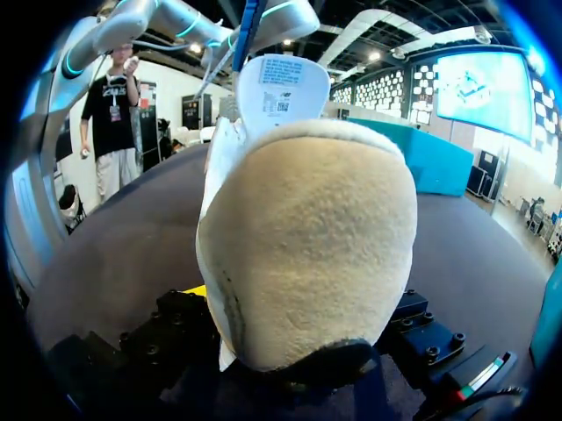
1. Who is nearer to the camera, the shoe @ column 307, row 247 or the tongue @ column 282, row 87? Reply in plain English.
The shoe is closest.
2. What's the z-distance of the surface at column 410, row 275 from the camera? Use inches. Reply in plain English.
Its depth is about 5.9 in.
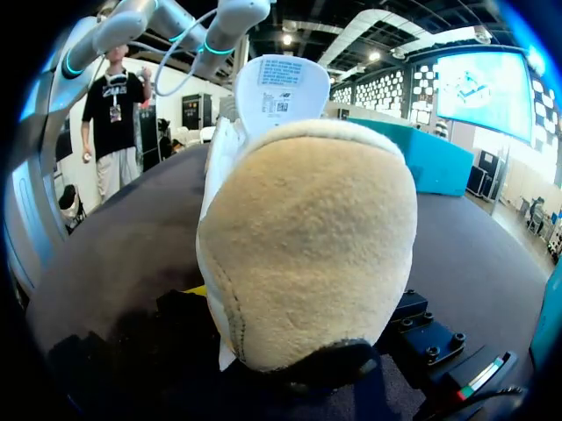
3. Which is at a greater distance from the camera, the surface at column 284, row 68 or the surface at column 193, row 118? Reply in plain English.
The surface at column 193, row 118.
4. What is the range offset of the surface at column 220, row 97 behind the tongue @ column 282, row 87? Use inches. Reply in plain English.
It's 93.4 in farther away.
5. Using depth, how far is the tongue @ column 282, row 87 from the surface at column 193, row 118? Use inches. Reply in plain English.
About 198.2 in, straight-line.
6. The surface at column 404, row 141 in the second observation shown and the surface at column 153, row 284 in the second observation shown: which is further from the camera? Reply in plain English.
The surface at column 404, row 141 in the second observation shown lies farther out.
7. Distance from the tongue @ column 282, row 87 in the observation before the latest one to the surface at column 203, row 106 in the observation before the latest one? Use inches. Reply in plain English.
Roughly 197.7 in in a straight line.
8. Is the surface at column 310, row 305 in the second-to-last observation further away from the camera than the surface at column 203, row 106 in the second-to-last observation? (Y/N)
N.
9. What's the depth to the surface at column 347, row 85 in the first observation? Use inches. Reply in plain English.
It's roughly 209.1 in from the lens.
